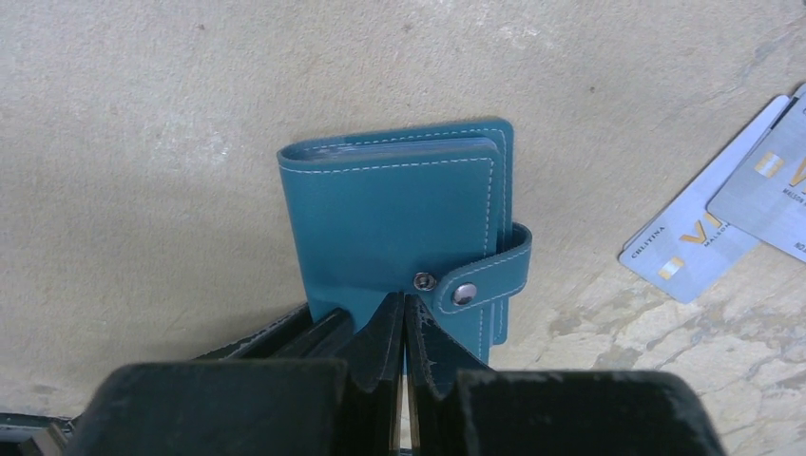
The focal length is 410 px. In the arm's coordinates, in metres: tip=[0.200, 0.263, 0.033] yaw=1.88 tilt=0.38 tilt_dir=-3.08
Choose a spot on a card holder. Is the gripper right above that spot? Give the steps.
Card holder: pixel (398, 195)
Where the gripper would land: (399, 269)
Offset right in the image ≈ -0.002 m
Offset up in the image ≈ 0.040 m
Image right, in the arm's axes = (cos(yaw), sin(yaw)) = (cos(1.88), sin(1.88)) = (-0.304, 0.953)
Image up, in the arm's axes = (-sin(yaw), cos(yaw)) = (-0.953, -0.304)
Move = offset right * image right + offset up * image up = -0.002 * (-0.304, 0.953) + 0.040 * (-0.953, -0.304) = (-0.038, -0.014) m
Target = tip + move = (0.200, 0.263) + (-0.038, -0.014) = (0.162, 0.249) m
Length of the move = sqrt((-0.038)^2 + (-0.014)^2) = 0.040 m
Lined up (within 0.02 m)? 0.040 >= 0.02, so no
